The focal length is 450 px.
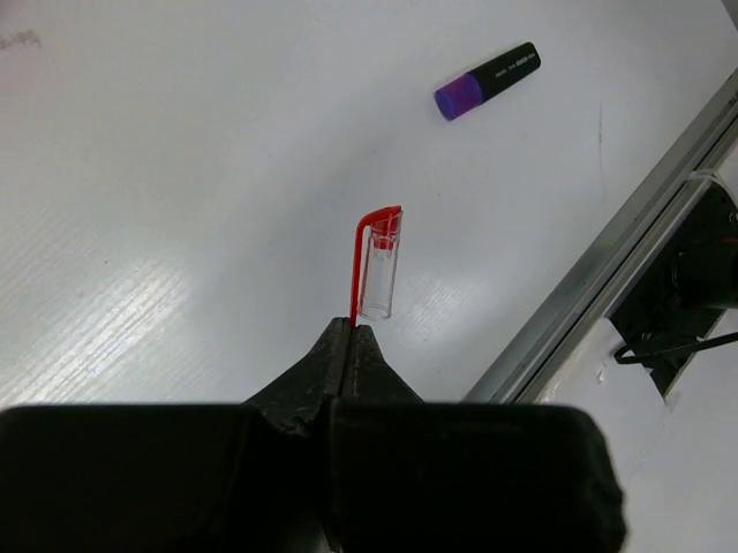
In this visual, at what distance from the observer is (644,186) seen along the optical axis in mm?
441

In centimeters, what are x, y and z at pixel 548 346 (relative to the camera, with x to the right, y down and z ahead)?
(16.0, 5.9, 40.5)

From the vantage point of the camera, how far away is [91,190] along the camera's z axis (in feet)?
0.912

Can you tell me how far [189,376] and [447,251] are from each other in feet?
0.696

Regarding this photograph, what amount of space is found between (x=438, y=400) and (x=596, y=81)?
1.069ft

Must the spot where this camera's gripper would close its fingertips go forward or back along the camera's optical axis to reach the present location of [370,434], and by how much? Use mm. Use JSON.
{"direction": "back", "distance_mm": 116}

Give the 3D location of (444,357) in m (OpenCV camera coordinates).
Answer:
(0.061, 0.062, 0.365)

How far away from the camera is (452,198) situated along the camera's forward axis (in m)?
0.365

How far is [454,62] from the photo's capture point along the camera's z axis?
14.34 inches

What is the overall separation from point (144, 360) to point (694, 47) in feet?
1.925

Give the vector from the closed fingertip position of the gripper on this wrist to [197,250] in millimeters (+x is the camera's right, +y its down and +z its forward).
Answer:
(-108, -37, 150)

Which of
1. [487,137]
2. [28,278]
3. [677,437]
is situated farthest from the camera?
[677,437]

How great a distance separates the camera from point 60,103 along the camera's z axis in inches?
10.70

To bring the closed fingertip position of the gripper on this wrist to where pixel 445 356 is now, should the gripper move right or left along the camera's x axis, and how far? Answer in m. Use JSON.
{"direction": "right", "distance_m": 0.068}

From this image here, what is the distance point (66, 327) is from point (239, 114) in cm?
17.5

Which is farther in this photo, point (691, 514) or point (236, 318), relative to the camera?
point (691, 514)

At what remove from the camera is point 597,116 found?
1.370 ft

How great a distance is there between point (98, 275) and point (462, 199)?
0.268 metres

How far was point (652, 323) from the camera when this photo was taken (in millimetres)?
431

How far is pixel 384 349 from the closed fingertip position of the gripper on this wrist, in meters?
0.202

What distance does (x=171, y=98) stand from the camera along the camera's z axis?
29.3cm

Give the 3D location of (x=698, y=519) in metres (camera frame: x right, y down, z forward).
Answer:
(0.348, 0.252, 0.474)

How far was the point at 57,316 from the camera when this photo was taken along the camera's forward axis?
27.3 cm

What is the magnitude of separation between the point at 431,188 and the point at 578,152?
15.6cm

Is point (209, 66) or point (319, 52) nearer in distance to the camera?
point (209, 66)

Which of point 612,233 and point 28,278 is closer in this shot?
point 28,278

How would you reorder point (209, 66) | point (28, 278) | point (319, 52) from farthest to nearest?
point (319, 52) > point (209, 66) > point (28, 278)
